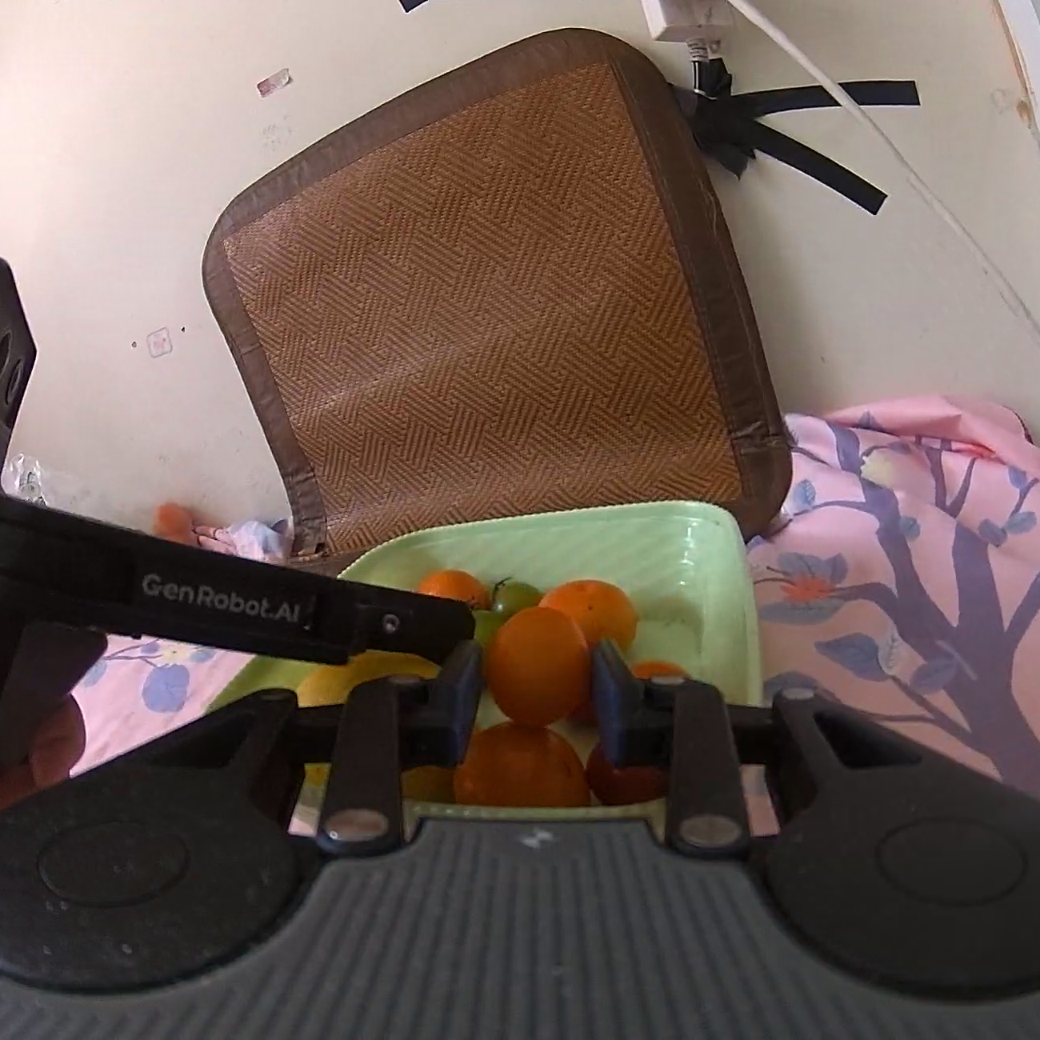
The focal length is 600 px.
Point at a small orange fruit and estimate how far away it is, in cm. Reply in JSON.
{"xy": [535, 658], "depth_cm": 13.1}
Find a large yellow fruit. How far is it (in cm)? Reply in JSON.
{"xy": [330, 684], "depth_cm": 16.6}
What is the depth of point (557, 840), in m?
0.055
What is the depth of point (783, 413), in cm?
38.0
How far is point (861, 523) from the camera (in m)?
0.278
